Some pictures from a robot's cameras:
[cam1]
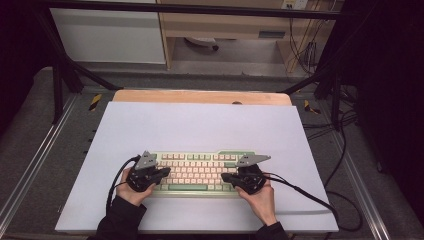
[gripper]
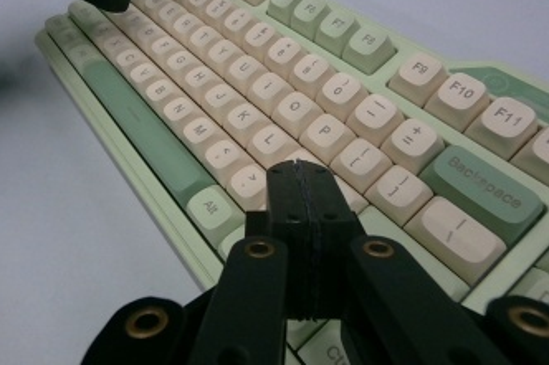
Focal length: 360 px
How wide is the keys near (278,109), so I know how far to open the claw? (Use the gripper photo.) 17 millimetres
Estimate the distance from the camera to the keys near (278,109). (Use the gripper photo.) 161 millimetres
